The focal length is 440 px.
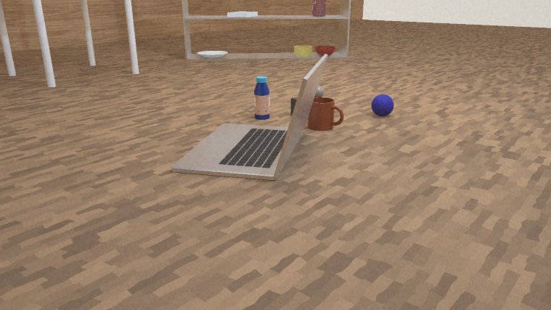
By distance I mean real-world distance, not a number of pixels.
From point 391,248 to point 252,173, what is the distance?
342mm

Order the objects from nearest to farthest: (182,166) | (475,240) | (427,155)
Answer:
(475,240), (182,166), (427,155)

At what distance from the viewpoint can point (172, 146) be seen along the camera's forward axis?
1089mm

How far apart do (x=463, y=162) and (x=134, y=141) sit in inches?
30.98

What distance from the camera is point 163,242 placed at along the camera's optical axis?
674 mm

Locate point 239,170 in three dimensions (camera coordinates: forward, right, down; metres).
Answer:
(0.907, -0.074, 0.033)

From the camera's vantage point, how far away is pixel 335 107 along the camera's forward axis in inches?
46.48

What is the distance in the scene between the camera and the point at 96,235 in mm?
695

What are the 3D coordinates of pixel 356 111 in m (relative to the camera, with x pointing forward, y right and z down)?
(1.395, 0.255, -0.138)

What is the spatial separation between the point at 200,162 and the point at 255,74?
1134mm

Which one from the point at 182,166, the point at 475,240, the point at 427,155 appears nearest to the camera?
the point at 475,240

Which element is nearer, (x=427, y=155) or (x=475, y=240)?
(x=475, y=240)

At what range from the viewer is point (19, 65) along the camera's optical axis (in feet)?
7.429

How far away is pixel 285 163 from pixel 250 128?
0.825ft

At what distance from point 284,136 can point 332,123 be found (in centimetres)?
16.0

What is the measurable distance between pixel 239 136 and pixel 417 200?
486 mm

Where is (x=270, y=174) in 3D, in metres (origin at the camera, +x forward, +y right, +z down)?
(0.888, -0.010, 0.039)

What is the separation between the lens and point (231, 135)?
1.130 m

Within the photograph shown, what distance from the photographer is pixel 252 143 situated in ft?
3.511

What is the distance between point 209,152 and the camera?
1.009m

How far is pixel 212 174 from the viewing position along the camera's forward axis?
0.913m
